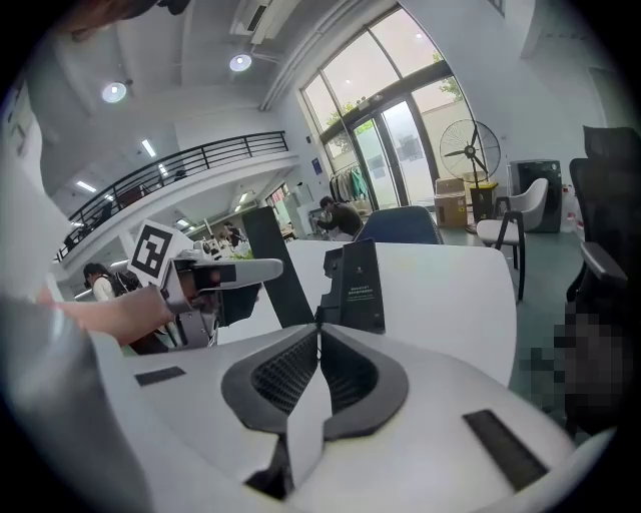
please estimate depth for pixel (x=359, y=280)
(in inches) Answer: roughly 9.9 in
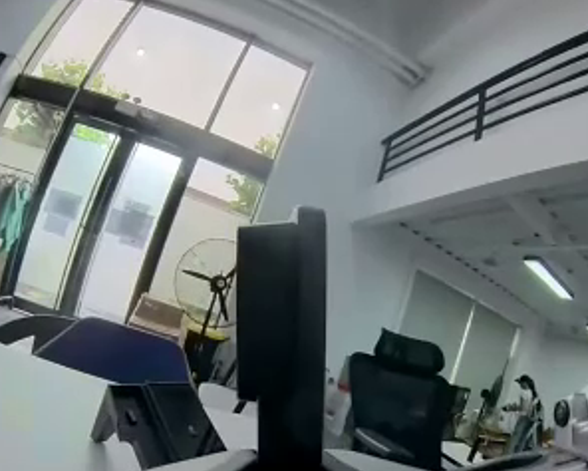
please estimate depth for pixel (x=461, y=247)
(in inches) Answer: roughly 153.8 in
